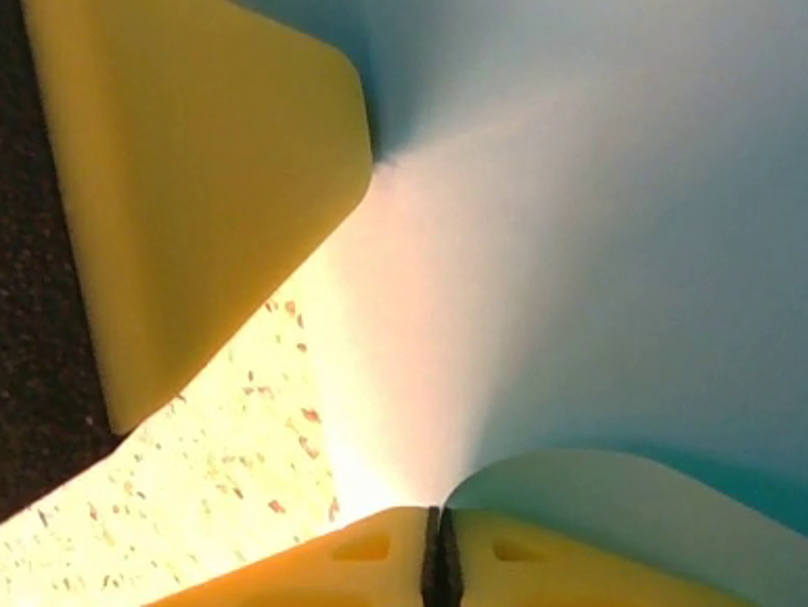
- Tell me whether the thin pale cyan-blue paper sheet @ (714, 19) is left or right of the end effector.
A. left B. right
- B
